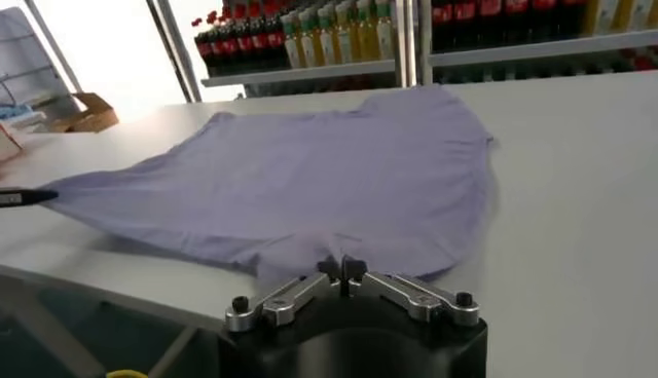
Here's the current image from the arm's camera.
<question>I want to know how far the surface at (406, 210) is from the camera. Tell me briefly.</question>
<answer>377mm or so.</answer>
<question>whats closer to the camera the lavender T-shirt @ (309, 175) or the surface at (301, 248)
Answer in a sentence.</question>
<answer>The surface at (301, 248) is closer.</answer>
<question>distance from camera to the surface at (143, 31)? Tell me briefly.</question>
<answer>Estimated at 2209mm.</answer>
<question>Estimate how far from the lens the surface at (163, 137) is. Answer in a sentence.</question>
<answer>I'd estimate 752mm.</answer>
